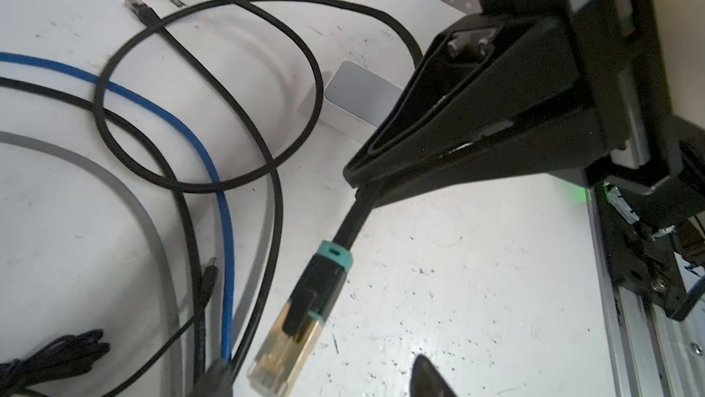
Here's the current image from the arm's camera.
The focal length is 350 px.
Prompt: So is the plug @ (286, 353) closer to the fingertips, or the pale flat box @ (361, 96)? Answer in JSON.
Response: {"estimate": "plug"}

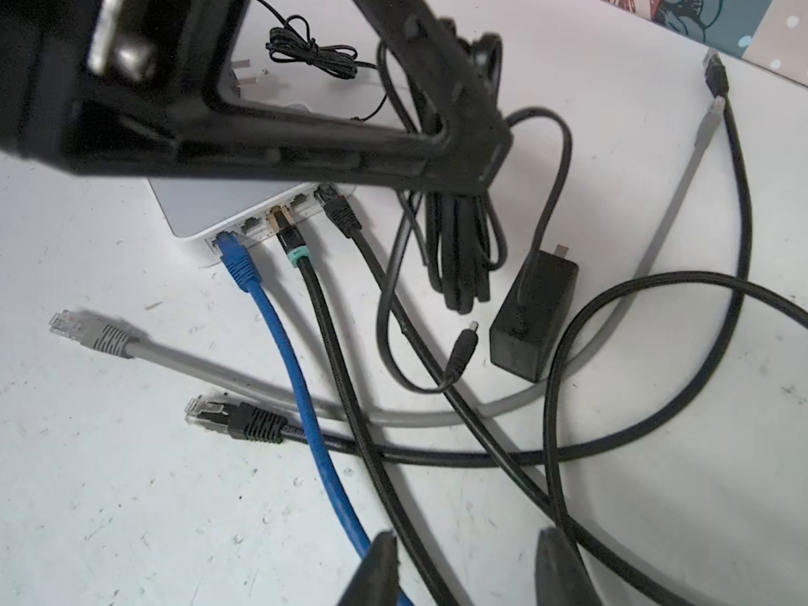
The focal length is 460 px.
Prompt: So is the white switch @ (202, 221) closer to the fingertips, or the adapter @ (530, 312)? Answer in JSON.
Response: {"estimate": "adapter"}

